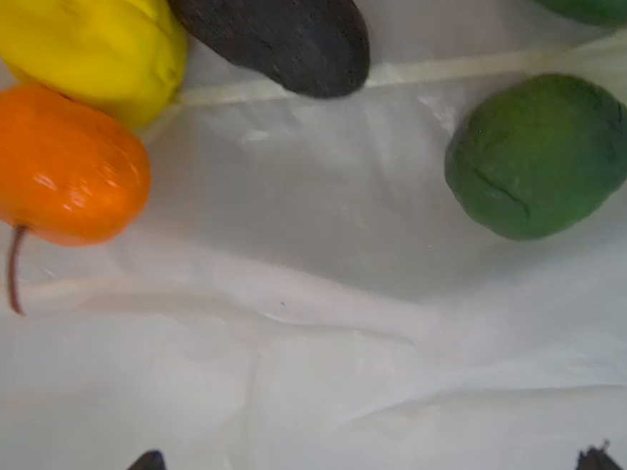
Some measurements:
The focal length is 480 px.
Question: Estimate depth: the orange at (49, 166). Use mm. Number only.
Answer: 166

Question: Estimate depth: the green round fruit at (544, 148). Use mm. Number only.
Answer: 187

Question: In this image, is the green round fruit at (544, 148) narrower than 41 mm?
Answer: no

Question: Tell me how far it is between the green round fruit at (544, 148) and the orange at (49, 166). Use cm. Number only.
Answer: 17.9

